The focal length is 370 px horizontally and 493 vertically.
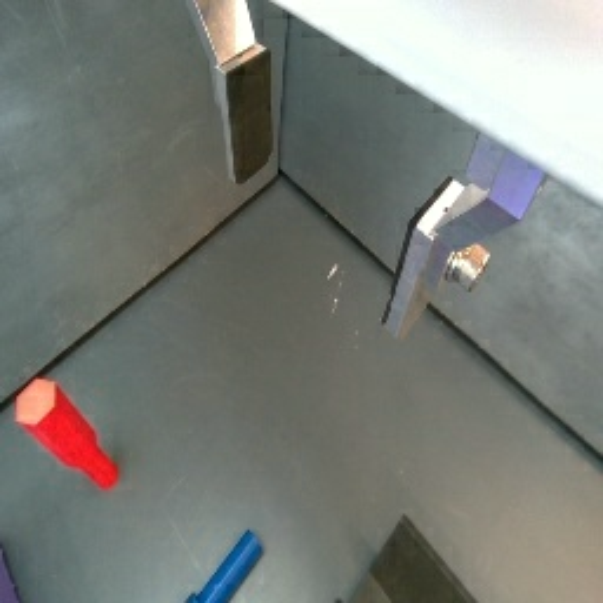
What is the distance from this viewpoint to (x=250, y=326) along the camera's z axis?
1.140ft

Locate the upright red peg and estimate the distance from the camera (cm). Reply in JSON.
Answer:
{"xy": [69, 434], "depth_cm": 22.0}

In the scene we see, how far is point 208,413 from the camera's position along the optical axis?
30.7 centimetres

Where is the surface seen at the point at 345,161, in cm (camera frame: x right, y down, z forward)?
(5.4, -11.5, 39.6)

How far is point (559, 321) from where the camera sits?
0.977ft

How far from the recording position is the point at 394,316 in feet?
0.432

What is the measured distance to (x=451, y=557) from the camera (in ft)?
0.849

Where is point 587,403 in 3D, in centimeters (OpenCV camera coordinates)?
(23.2, 5.9, 28.9)

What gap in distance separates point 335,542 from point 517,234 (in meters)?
0.242

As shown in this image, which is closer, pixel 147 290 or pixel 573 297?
pixel 573 297

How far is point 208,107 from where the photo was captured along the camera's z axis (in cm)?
38.4

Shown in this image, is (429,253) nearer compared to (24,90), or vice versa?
(429,253)

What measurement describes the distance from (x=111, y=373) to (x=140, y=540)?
0.373 ft

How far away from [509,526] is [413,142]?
26.1 centimetres

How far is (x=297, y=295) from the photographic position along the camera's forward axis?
363 millimetres

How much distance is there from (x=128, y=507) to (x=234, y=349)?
12.5cm

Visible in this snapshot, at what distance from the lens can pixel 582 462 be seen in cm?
28.9

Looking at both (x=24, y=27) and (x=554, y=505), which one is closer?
(x=554, y=505)
